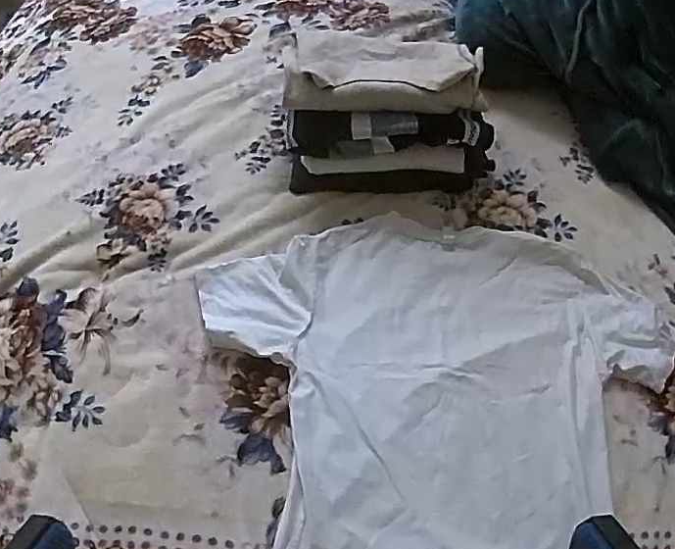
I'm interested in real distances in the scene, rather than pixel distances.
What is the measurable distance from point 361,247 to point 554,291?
27.0 centimetres

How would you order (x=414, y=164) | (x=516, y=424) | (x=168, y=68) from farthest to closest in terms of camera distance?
(x=168, y=68)
(x=414, y=164)
(x=516, y=424)

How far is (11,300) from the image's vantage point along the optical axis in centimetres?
75.6

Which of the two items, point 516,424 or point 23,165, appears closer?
point 516,424

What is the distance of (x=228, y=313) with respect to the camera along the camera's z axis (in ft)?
2.419

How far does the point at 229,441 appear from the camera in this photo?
644 millimetres

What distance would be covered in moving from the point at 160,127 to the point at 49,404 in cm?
49.6

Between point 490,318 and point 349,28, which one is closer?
point 490,318

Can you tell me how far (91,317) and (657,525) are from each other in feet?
2.432

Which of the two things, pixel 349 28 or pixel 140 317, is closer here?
pixel 140 317

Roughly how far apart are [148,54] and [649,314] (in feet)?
3.238

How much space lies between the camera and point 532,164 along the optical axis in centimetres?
91.2

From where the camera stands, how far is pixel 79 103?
1.000m

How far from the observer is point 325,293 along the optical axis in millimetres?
762

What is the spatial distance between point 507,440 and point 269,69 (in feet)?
2.450

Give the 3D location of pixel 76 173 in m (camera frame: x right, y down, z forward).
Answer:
(-0.418, -0.173, 0.895)

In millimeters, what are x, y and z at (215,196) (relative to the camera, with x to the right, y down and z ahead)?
(-179, -117, 866)

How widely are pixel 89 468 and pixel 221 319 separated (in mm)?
243

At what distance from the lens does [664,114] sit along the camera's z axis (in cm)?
83.1

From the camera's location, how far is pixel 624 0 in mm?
858

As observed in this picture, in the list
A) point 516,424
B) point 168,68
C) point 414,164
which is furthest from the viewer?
point 168,68

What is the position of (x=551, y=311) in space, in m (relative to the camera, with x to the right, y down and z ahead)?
(0.280, 0.043, 0.748)

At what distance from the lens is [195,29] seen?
44.39 inches
